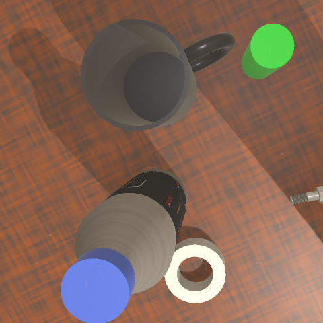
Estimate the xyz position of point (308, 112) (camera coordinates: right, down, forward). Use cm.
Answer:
(12.9, -4.3, 31.4)

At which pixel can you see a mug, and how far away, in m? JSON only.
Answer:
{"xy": [145, 73], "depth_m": 0.326}

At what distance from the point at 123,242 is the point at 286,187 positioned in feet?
0.622

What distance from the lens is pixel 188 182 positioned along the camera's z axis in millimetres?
336

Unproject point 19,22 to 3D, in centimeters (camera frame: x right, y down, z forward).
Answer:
(-12.2, -12.0, 33.9)

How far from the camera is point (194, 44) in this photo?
23.7 cm

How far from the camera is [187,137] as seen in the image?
331mm

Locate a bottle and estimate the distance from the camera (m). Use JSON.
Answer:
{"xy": [124, 245], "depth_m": 0.187}

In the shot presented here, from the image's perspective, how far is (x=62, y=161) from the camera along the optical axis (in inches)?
13.76

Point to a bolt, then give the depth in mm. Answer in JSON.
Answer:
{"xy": [311, 195], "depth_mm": 313}

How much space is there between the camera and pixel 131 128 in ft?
0.769

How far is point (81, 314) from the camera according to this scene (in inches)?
6.65

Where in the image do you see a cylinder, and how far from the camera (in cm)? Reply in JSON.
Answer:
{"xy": [267, 51], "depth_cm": 24.0}

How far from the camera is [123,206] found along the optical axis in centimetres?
21.1

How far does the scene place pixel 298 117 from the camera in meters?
0.316
